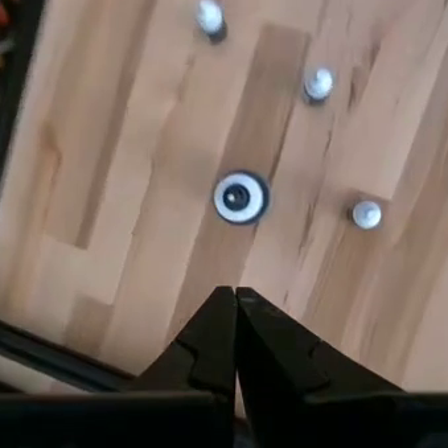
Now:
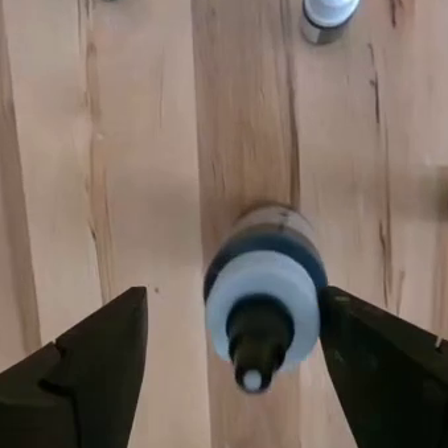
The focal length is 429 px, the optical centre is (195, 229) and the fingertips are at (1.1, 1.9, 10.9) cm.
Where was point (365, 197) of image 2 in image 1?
[306, 192]
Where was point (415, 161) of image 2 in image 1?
[337, 182]
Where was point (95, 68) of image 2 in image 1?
[190, 74]
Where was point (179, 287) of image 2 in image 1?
[191, 207]
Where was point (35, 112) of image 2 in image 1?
[146, 85]
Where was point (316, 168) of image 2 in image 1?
[287, 168]
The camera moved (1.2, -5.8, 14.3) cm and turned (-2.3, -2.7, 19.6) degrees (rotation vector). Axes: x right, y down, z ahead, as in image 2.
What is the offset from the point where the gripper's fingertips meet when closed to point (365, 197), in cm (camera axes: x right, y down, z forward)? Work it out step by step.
Match in image 1: (306, 192)
Lens distortion: small
Corrected for the turn = (306, 192) rotated by (2.3, 2.7, -19.6) degrees = (306, 135)
Shift in y = 135 - 197 = -62 px
Pixels from centre = 135 - 229 = -94 px
Depth = (focal length × move down - pixels from centre × move ahead) / shift = (429 × (-5.8) - (-94) × 14.3) / (-62) = (-2488.2 - (-1344.2)) / (-62) = -1144 / (-62) = 18.5 cm
Right of the camera = (x - centre x) × depth / focal length = (365 - 195) × 18.5 / 429 = 7.3 cm
Down from the camera = (y - centre y) × depth / focal length = (197 - 229) × 18.5 / 429 = -1.4 cm
Offset = (right, down, depth) - fingertips = (7.3, -1.4, 18.5) - (1.1, 1.9, 10.9) = (6.2, -3.3, 7.6) cm
Between the fingers? no
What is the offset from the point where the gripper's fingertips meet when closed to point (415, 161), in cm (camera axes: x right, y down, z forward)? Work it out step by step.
Match in image 1: (337, 182)
Lens distortion: small
Corrected for the turn = (337, 182) rotated by (2.3, 2.7, -19.6) degrees = (333, 114)
Shift in x = 333 - 415 = -82 px
Pixels from centre = 333 - 195 = 138 px
Depth = (focal length × move right - pixels from centre × move ahead) / shift = (429 × 1.2 - 138 × 14.3) / (-82) = (514.8 - 1973.4) / (-82) = -1458.6 / (-82) = 17.8 cm
Right of the camera = (x - centre x) × depth / focal length = (415 - 195) × 17.8 / 429 = 9.1 cm
Down from the camera = (y - centre y) × depth / focal length = (161 - 229) × 17.8 / 429 = -2.8 cm
Offset = (right, down, depth) - fingertips = (9.1, -2.8, 17.8) - (1.1, 1.9, 10.9) = (8.0, -4.7, 6.9) cm
Between the fingers? no
